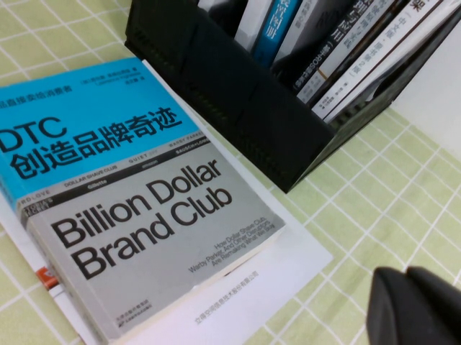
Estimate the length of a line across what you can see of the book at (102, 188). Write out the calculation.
Physical size: about 17.1 cm
Endpoints: (31, 235), (197, 127)
Size in the image = sqrt((197 - 31)^2 + (235 - 127)^2) = 198 px
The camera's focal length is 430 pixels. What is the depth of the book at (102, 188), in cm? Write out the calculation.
Depth = focal length * physical size / size in the image = 430 * 17.1 / 198 = 37.1 cm
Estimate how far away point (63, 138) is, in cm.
34.9
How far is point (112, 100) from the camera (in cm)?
39.0
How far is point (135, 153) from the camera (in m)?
0.364
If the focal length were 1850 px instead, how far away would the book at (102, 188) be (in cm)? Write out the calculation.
Depth = focal length * physical size / size in the image = 1850 * 17.1 / 198 = 159.8 cm
